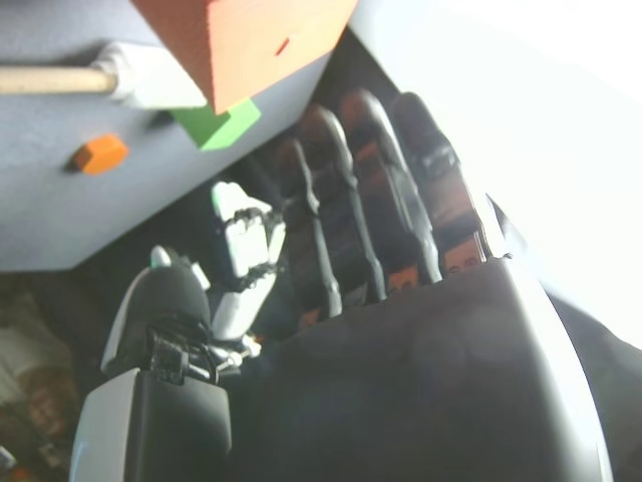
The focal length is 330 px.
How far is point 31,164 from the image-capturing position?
30.9cm

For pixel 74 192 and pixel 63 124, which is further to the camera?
pixel 74 192

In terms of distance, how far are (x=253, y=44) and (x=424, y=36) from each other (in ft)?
1.627

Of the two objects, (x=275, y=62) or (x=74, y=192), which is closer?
(x=275, y=62)

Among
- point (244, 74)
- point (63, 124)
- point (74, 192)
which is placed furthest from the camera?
point (74, 192)

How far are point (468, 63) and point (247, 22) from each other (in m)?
0.512

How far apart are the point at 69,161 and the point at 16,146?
0.258ft

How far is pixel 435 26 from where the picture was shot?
1.747 ft

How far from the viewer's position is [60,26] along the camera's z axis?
8.14 inches

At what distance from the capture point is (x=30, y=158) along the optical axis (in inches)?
11.82

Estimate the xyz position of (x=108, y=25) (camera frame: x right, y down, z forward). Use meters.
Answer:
(-0.169, -0.167, 0.233)

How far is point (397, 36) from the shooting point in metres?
0.581

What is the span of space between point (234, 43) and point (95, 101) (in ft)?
0.723

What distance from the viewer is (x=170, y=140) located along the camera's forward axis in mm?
472

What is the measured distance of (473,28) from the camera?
0.502 meters

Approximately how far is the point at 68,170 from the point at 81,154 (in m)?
0.035

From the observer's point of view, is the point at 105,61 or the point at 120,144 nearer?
the point at 105,61

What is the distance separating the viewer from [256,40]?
172 millimetres

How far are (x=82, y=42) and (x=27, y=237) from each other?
0.335 metres

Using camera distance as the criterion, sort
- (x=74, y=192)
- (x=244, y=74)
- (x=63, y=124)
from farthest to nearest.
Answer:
1. (x=74, y=192)
2. (x=63, y=124)
3. (x=244, y=74)

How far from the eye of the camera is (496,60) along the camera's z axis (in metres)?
0.520

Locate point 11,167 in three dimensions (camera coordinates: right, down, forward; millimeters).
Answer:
(-302, -81, 292)

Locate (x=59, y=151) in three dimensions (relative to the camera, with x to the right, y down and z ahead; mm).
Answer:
(-280, -104, 320)
